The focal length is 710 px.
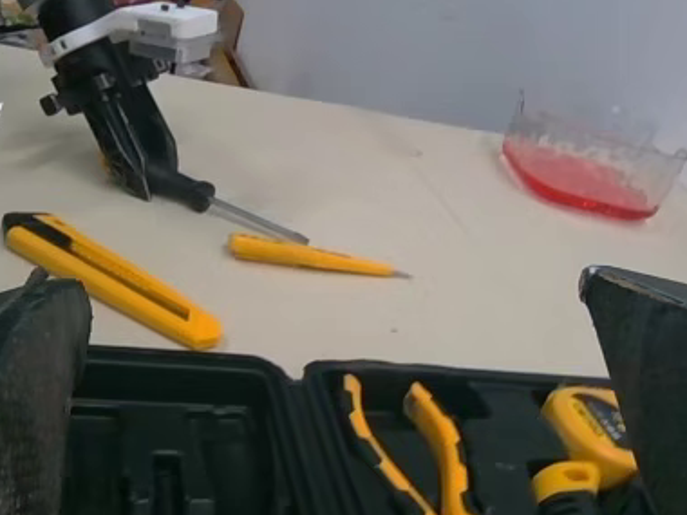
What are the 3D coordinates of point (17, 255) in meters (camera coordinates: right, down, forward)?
(-0.179, -0.001, 0.376)

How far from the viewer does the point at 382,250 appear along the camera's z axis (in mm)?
504

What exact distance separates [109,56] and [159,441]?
10.62 inches

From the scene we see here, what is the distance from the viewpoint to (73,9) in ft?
1.39

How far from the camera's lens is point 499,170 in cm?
73.3

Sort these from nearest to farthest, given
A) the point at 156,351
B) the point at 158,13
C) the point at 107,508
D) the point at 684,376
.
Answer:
the point at 684,376 → the point at 107,508 → the point at 156,351 → the point at 158,13

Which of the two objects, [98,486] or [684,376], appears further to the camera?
[98,486]

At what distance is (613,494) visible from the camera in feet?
1.03

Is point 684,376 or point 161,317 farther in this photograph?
point 161,317

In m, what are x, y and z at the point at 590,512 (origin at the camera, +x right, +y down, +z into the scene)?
(0.097, 0.100, 0.290)

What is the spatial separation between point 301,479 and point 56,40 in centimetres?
31.8

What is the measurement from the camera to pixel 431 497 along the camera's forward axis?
0.924 feet

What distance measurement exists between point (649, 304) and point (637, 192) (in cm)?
67.3

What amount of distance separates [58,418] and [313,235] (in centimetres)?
40.9

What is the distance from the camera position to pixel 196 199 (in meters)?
0.47

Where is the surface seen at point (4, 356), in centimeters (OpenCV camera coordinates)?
(-3.4, 1.0, 6.8)

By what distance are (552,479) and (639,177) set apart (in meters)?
0.48

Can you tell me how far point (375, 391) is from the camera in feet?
1.09

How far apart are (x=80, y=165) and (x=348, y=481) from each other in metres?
0.32

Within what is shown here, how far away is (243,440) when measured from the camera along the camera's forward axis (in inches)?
11.36

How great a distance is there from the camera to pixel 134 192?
0.46 meters

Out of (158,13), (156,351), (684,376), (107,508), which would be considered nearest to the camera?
(684,376)

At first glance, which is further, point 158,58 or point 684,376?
point 158,58
